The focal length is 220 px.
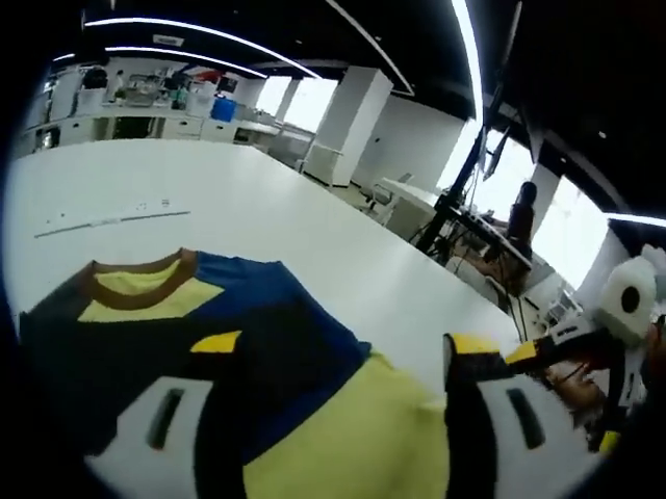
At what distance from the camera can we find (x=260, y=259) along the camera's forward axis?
26.0cm

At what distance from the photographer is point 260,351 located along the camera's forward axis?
0.151 metres

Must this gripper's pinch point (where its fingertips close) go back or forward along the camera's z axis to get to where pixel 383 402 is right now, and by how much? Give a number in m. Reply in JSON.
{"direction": "forward", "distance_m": 0.026}

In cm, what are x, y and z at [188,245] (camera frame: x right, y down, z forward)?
(-18.4, 0.0, 21.7)

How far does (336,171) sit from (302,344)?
422.3cm

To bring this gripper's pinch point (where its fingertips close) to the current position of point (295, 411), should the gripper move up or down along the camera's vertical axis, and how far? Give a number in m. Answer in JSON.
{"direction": "down", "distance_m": 0.066}

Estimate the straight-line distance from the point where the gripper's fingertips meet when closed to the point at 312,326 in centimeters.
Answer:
7.9

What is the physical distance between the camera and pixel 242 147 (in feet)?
2.683

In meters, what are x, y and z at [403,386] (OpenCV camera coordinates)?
(0.057, 0.133, 0.172)

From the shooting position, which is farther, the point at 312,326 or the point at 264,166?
the point at 264,166

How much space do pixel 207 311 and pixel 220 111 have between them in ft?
8.093

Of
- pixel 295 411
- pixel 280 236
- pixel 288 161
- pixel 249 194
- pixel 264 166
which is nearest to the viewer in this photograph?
pixel 295 411

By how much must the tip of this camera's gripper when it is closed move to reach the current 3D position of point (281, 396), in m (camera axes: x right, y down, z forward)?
(-0.041, 0.057, 0.002)

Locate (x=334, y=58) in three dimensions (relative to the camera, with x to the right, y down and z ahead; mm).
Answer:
(-191, -4328, 3731)

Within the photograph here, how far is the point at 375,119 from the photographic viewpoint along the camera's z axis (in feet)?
13.257

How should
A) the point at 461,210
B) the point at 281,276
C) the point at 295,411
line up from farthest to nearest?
the point at 461,210, the point at 281,276, the point at 295,411

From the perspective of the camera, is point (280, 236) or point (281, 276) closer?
point (281, 276)

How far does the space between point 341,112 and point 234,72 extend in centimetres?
503.3

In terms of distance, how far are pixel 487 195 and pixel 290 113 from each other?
5.462 meters

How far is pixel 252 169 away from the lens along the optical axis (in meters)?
0.569

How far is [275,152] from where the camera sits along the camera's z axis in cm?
232.4

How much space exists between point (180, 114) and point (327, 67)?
4546 millimetres

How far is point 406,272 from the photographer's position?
39.5cm

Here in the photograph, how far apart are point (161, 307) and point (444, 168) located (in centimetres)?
489.9

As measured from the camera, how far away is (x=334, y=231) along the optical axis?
0.426 m

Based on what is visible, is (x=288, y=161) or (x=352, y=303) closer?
(x=352, y=303)

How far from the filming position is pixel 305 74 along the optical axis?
16.266 feet
